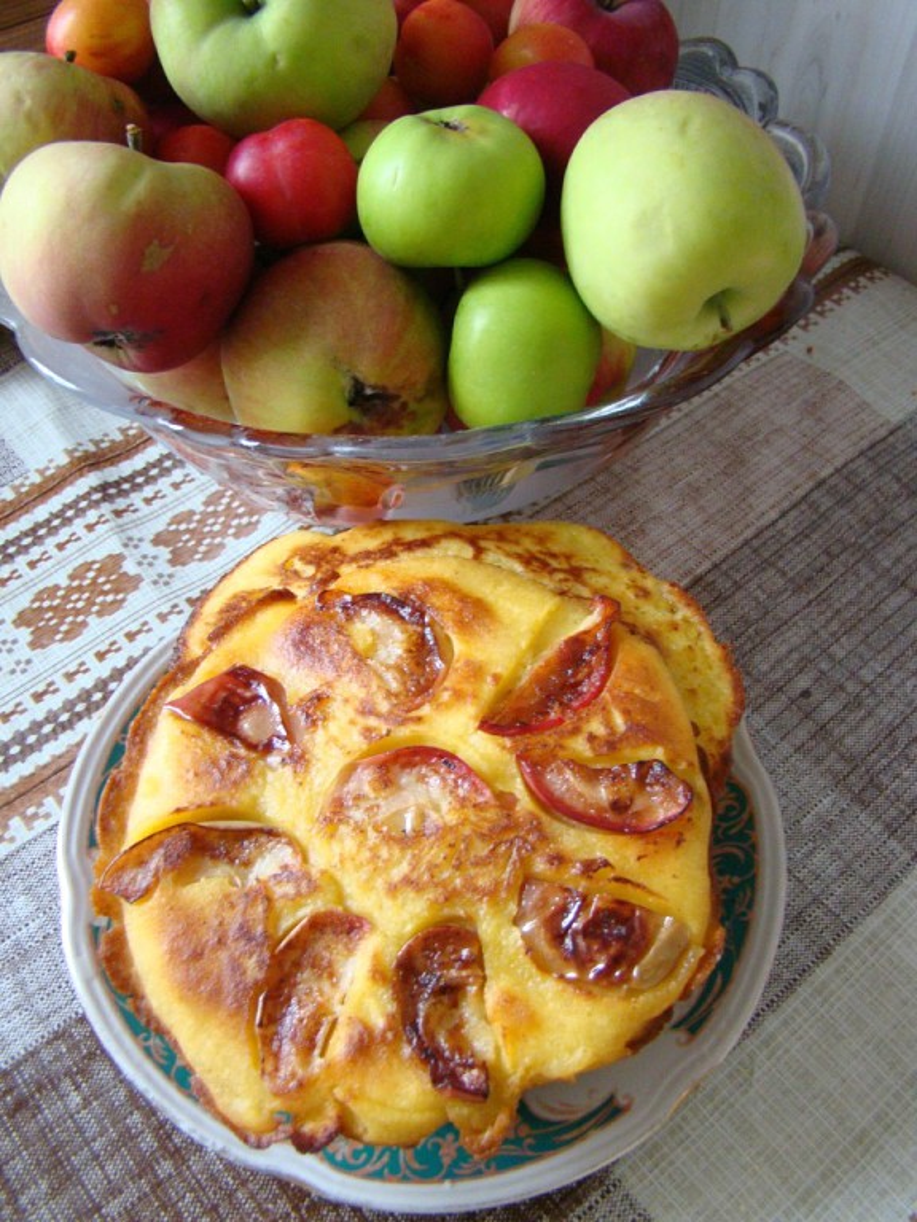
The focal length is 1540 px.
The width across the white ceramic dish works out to 198mm.
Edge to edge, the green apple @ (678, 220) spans 78mm.
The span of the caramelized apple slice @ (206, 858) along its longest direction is 58mm.
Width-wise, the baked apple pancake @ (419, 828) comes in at 185mm.
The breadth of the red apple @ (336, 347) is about 72mm.
